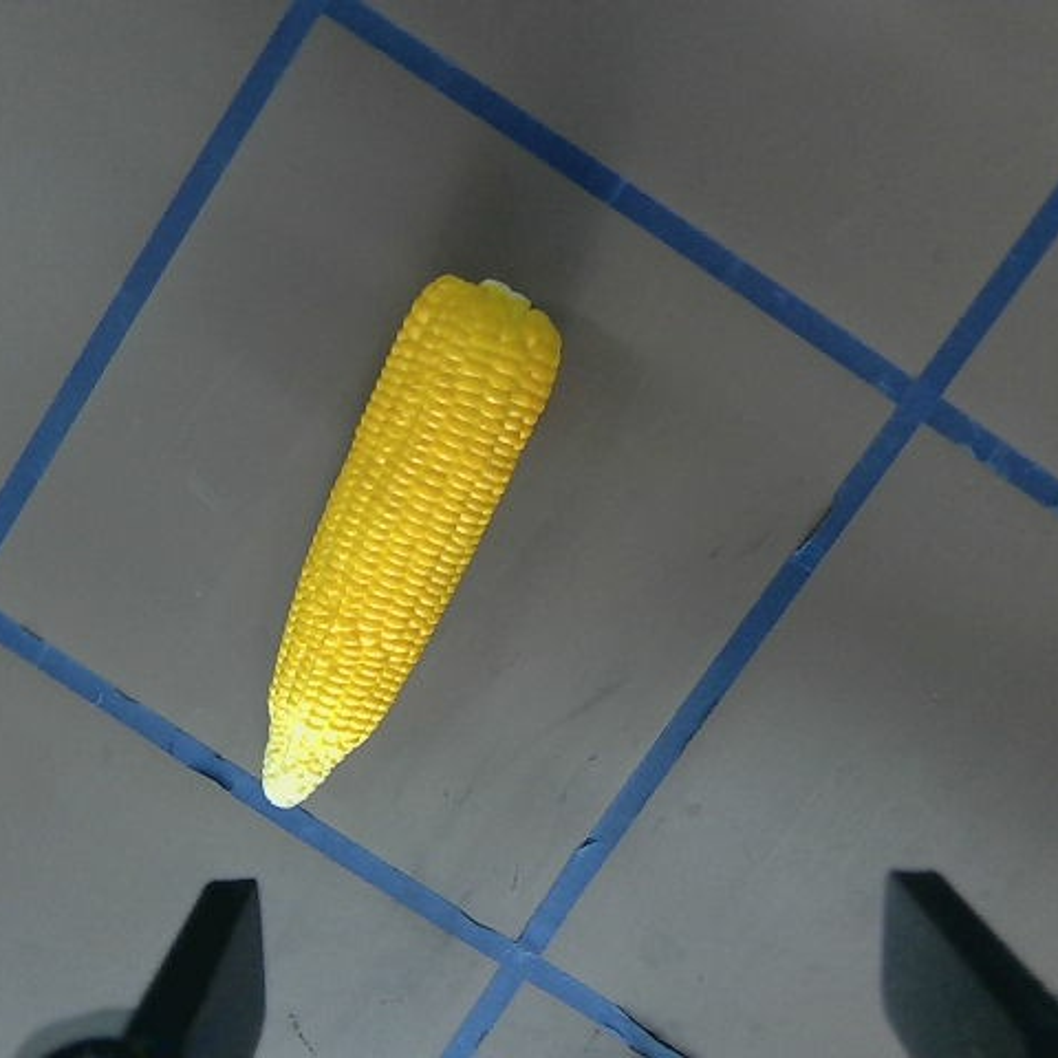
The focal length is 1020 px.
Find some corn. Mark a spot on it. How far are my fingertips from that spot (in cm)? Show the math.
Where the fingertips would meet: pixel (563, 898), depth ≈ 16.0 cm
Corn: pixel (457, 406), depth ≈ 29.6 cm
Ahead = object depth − fingertip depth = 29.6 − 16.0 = 13.6 cm
Right of the fingertips ≈ -2.1 cm
Down from the fingertips ≈ -9.3 cm
Total distance = √(ahead² + right² + down²) = √(13.6² + (-2.1)² + (-9.3)²) = 16.6 cm
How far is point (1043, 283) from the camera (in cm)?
32.8
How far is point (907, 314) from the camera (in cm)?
33.1
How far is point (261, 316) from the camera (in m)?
0.340
